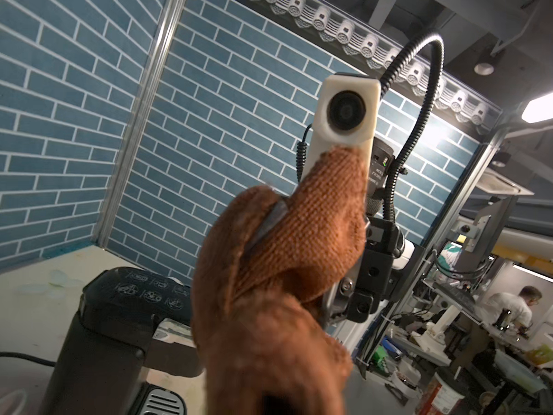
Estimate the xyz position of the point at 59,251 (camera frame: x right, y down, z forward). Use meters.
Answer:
(-0.641, 0.124, 0.711)

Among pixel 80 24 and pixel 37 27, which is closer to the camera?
pixel 37 27

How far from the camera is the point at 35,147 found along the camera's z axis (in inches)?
21.40

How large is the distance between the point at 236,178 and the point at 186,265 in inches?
13.37

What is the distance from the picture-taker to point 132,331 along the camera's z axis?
280mm

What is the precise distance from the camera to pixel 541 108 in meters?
0.603

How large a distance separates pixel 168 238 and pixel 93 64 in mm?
480

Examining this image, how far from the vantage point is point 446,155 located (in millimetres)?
774

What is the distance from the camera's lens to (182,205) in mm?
804

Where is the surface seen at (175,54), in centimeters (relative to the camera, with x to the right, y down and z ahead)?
(-30.6, -43.5, 75.3)

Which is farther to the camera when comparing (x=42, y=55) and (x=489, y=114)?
(x=489, y=114)

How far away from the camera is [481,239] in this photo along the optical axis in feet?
2.248

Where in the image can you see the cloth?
[278, 287]

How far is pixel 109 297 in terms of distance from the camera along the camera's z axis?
287mm

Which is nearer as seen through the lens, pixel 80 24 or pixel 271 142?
pixel 80 24

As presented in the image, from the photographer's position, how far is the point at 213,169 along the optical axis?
78.6 cm

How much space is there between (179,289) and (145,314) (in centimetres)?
6.6

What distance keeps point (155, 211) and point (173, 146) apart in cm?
21.6
